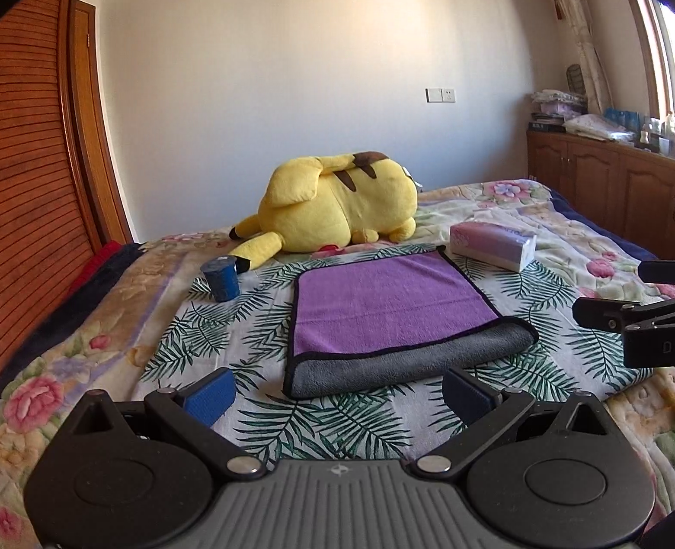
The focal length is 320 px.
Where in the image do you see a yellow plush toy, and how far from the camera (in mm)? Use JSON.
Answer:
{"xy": [338, 203], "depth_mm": 734}

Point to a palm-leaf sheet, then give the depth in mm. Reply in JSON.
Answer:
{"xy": [235, 316], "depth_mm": 499}

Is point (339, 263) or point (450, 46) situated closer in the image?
point (339, 263)

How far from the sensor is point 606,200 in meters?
1.10

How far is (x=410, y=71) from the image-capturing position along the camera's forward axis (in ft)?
4.87

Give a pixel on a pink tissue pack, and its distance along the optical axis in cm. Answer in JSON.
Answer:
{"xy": [494, 244], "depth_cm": 53.0}

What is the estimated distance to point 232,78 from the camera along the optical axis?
1.43 metres

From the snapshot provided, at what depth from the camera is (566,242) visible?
0.64 meters

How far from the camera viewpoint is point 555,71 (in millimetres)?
1425

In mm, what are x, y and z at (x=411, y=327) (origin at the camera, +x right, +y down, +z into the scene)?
(95, 68, 407)

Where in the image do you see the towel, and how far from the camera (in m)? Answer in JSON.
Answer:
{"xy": [390, 303], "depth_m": 0.466}

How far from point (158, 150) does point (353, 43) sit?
122.1cm

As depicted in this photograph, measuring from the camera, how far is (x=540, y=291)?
44.8 cm

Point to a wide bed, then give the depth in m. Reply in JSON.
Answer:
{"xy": [575, 237], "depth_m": 0.663}

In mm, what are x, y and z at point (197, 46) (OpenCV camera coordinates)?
(-765, -1265, 1314)

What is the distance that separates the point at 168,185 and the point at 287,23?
113.3cm

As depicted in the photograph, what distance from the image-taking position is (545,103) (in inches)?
54.86

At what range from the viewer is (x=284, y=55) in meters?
1.41

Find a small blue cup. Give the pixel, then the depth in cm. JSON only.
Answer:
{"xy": [221, 279], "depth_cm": 52.9}

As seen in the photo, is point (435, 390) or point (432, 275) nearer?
point (435, 390)

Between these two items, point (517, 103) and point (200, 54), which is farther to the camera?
point (517, 103)

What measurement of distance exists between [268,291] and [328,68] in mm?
1444
